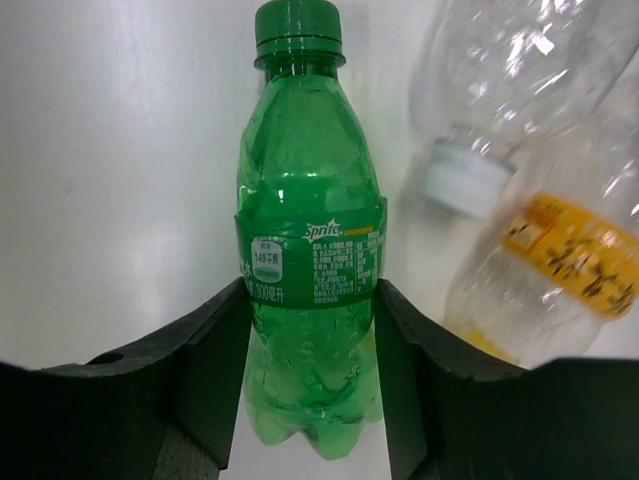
**Check the photo: how much farther is the spot at (x=386, y=400) than the spot at (x=42, y=379)? Answer in centimetres.**
6.3

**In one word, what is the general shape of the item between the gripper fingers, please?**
Cylindrical

**Depth of the spot at (x=32, y=169) from the viewer? Answer in centimetres.**
17.0

**How much distance lies between the green bottle seen at (x=309, y=200) and the yellow-labelled bottle seen at (x=565, y=255), point to point? Answer in centimetres.**
9.7

**Say the depth of the yellow-labelled bottle seen at (x=565, y=255). Answer in centimetres.**
14.1

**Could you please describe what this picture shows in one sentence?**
A green Sprite bottle lies between two black gripper fingers on a pale surface, with clear plastic bottles to its right.

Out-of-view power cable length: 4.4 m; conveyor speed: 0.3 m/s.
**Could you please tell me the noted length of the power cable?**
4.4 m

